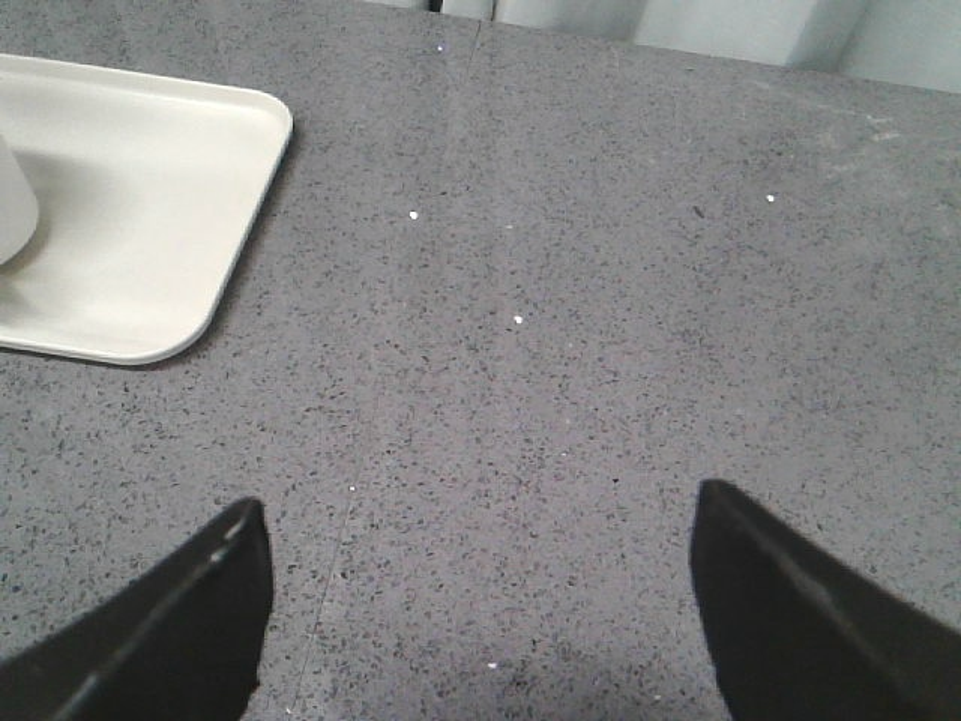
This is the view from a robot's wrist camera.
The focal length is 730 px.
Sideways direction to move the gripper away from the white mug at (x=18, y=202)?
right

To avoid a collision with the plate at (x=147, y=168), should the gripper sidestep left or right?
right

I need the gripper to get away from the plate at (x=147, y=168). In the image, should it go down or up?
down

